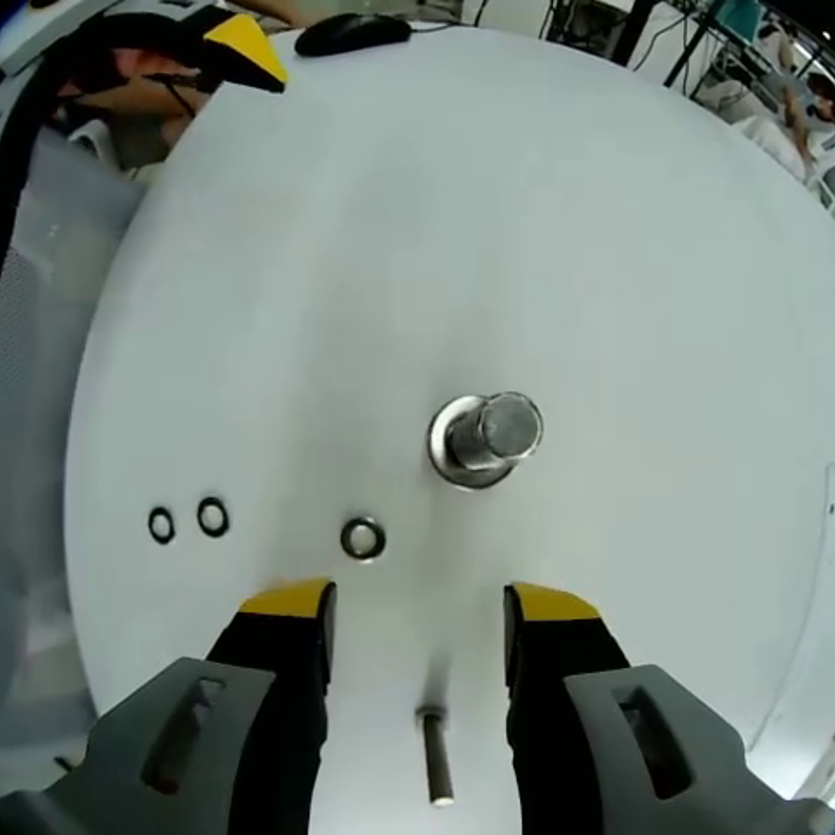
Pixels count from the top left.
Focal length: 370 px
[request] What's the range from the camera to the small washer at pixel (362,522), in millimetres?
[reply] Depth: 150 mm.
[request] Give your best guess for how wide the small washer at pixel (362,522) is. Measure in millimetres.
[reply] About 19 mm, judging by the image.
